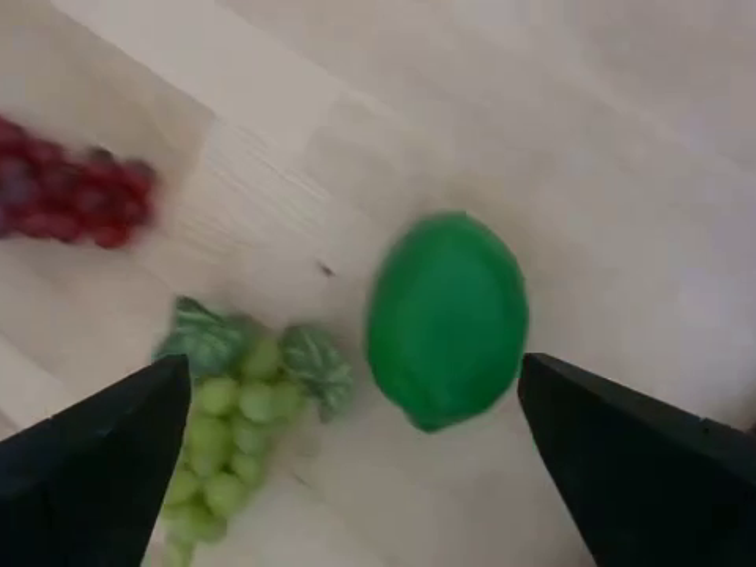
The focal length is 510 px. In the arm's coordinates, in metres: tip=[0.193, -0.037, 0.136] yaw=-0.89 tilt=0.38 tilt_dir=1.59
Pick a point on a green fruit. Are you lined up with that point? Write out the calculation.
Green fruit: pixel (448, 323)
Where the gripper would land: (403, 307)
Offset right in the picture ≈ 0.017 m
Offset up in the picture ≈ -0.005 m
Picture right, in the arm's axes = (cos(yaw), sin(yaw)) = (cos(-0.89), sin(-0.89)) = (0.629, -0.777)
Picture up, in the arm's axes = (-sin(yaw), cos(yaw)) = (0.777, 0.629)
Move = offset right * picture right + offset up * picture up = 0.017 * (0.629, -0.777) + (-0.005) * (0.777, 0.629) = (0.007, -0.016) m
Goal = tip + move = (0.193, -0.037) + (0.007, -0.016) = (0.200, -0.053) m
Length of the move = sqrt(0.007^2 + (-0.016)^2) = 0.017 m
Lined up (within 0.02 m)? 0.017 < 0.02, so yes
